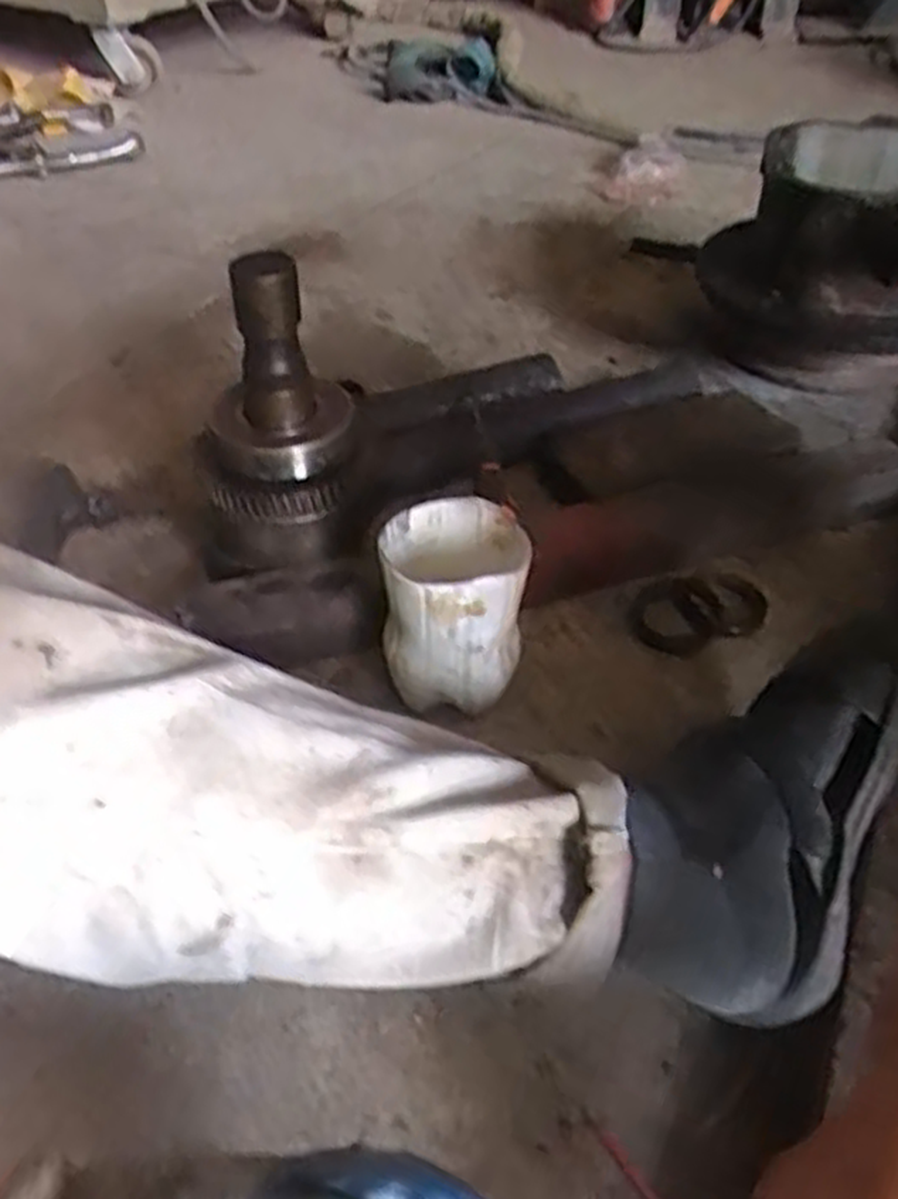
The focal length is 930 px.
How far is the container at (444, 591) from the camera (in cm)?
63.0
